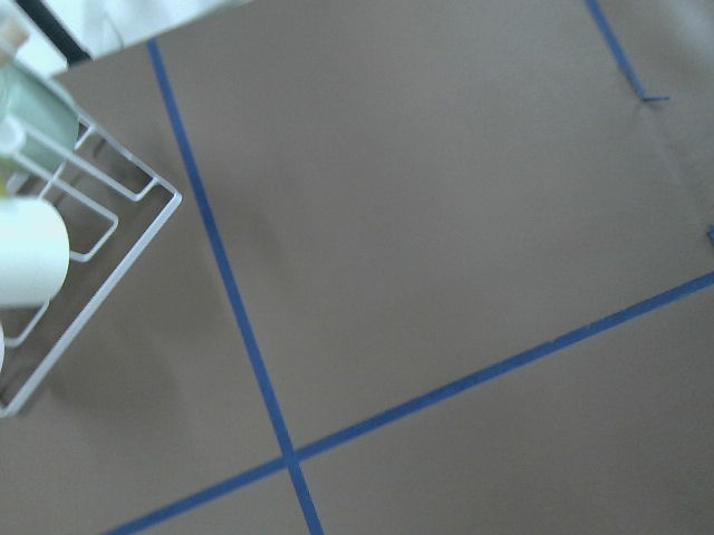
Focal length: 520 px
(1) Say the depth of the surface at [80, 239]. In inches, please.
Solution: 17.6 in
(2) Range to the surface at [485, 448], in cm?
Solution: 41.3 cm
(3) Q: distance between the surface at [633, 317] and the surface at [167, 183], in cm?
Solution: 41.1 cm
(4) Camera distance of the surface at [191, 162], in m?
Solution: 0.462 m
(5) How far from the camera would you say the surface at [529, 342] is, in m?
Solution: 0.427 m
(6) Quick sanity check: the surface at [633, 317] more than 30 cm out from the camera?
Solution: yes
